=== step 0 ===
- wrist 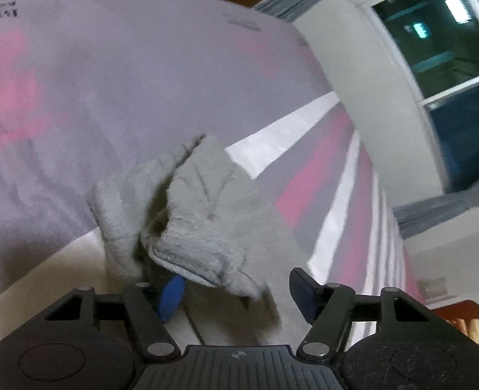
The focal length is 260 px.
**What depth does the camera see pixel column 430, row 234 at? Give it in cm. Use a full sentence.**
The picture puts pixel column 430, row 234 at a depth of 175.5 cm.

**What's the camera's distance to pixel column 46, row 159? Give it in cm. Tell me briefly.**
The depth of pixel column 46, row 159 is 14.9 cm.

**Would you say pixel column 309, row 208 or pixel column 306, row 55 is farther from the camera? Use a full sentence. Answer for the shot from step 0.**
Between pixel column 309, row 208 and pixel column 306, row 55, the object deeper in the scene is pixel column 306, row 55.

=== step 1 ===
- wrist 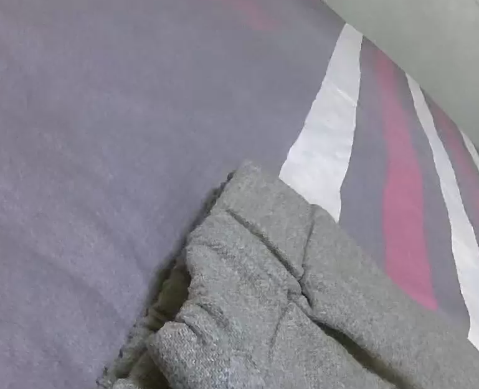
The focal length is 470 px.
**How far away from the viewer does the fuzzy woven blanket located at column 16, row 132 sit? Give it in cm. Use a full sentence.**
From where the picture was taken, the fuzzy woven blanket located at column 16, row 132 is about 17.5 cm away.

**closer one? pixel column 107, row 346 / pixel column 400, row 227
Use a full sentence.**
Of pixel column 107, row 346 and pixel column 400, row 227, the one in front from the camera's view is pixel column 107, row 346.

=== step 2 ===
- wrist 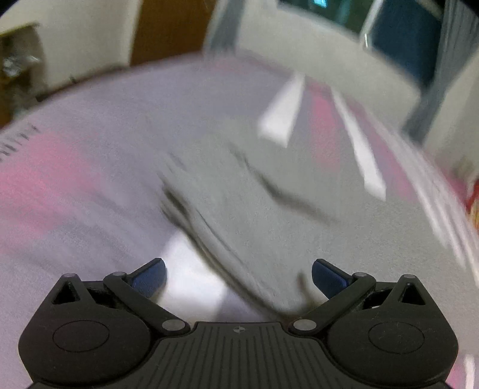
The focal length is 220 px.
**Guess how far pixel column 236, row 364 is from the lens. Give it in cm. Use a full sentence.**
The estimated depth of pixel column 236, row 364 from the camera is 4.5 cm.

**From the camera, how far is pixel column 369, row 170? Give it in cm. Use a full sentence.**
From the viewpoint of this photo, pixel column 369, row 170 is 36.5 cm away.

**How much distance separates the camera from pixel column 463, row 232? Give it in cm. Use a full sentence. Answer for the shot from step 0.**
The picture puts pixel column 463, row 232 at a depth of 159.0 cm.

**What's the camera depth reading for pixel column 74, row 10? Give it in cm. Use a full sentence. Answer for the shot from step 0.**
Pixel column 74, row 10 lies at roughly 19.0 cm from the camera.

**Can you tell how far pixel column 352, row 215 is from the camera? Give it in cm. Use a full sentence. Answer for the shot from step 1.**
Along the camera's viewing axis, pixel column 352, row 215 is 31.2 cm out.

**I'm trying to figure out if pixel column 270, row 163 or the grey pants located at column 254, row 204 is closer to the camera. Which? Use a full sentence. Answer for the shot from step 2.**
Out of pixel column 270, row 163 and the grey pants located at column 254, row 204, closest to the camera is the grey pants located at column 254, row 204.

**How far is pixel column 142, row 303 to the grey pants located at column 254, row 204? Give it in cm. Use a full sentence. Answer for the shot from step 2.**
From pixel column 142, row 303 to the grey pants located at column 254, row 204 it is 14.7 cm.

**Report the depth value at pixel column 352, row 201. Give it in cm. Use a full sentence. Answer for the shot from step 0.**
Along the camera's viewing axis, pixel column 352, row 201 is 62.8 cm out.

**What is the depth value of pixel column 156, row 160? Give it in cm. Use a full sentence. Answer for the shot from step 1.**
In camera coordinates, pixel column 156, row 160 has a depth of 21.8 cm.

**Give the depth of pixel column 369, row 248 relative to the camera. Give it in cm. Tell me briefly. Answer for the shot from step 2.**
Pixel column 369, row 248 sits 20.8 cm from the camera.

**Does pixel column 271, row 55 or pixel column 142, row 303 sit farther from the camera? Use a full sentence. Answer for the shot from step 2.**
In terms of distance to the camera, between pixel column 271, row 55 and pixel column 142, row 303 the larger belongs to pixel column 271, row 55.

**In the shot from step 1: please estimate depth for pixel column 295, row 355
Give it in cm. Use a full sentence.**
The picture puts pixel column 295, row 355 at a depth of 16.2 cm.

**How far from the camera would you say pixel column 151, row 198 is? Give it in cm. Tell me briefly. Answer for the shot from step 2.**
Pixel column 151, row 198 is at a depth of 17.3 cm.

